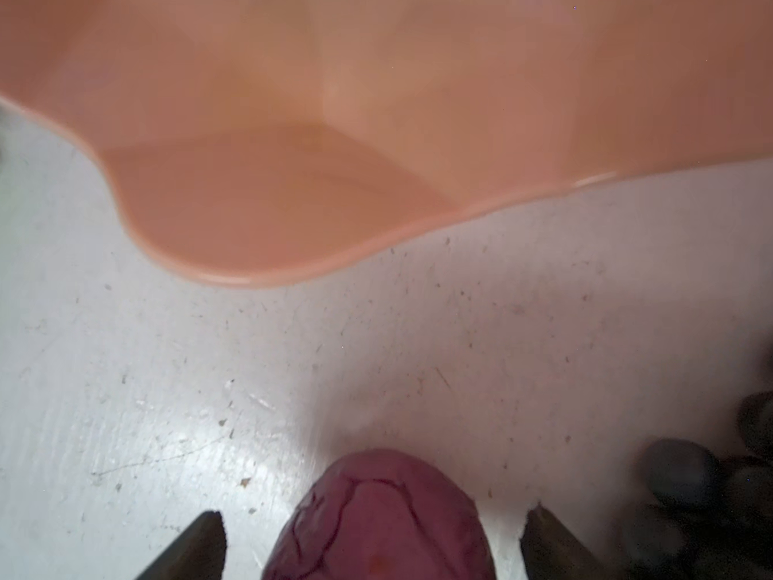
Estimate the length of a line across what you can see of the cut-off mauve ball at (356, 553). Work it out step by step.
Actual size ≈ 5.1 cm
Opposite edges: (272, 553), (490, 553)
Size in pixels = 490 - 272 = 218 px
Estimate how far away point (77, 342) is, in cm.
13.5
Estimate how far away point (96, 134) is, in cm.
7.7
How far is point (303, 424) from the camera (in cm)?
12.8
